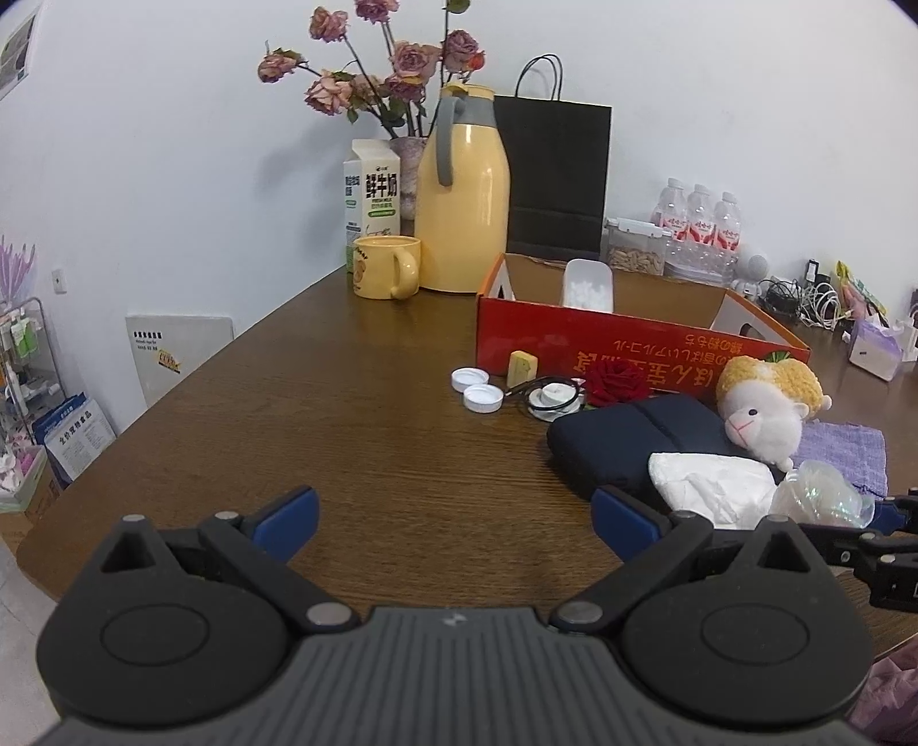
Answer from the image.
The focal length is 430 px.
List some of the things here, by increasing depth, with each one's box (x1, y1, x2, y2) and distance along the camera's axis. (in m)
1. white cloth: [648, 453, 776, 530]; 0.208 m
2. plush sheep toy: [716, 356, 831, 472]; 0.245 m
3. dark blue cushion: [547, 394, 749, 513]; 0.247 m
4. red rose: [585, 359, 651, 407]; 0.318 m
5. red cardboard box: [476, 254, 810, 401]; 0.326 m
6. yellow thermos jug: [415, 83, 510, 293]; 0.539 m
7. yellow mug: [353, 236, 421, 300]; 0.551 m
8. milk carton: [344, 139, 400, 272]; 0.611 m
9. black paper bag: [495, 96, 612, 260]; 0.632 m
10. plastic water bottle: [714, 192, 741, 251]; 0.695 m
11. plastic water bottle: [687, 184, 715, 245]; 0.704 m
12. plastic water bottle: [652, 178, 688, 241]; 0.716 m

